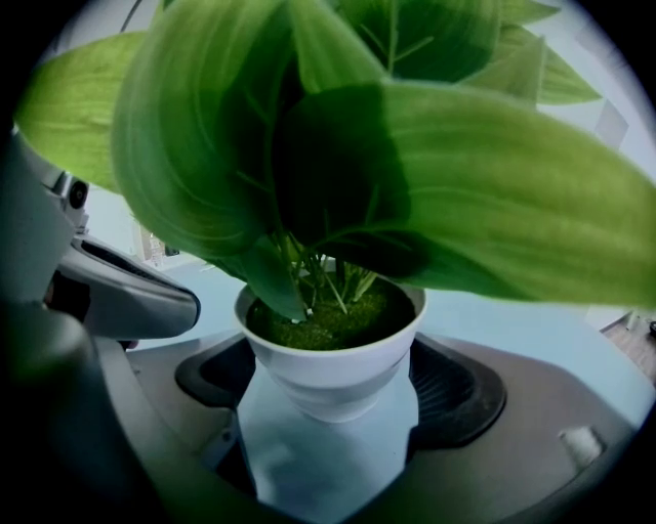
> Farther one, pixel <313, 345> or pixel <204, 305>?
Pixel <204, 305>.
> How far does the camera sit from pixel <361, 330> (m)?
About 0.096 m.
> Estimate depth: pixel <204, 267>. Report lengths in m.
About 0.494 m.
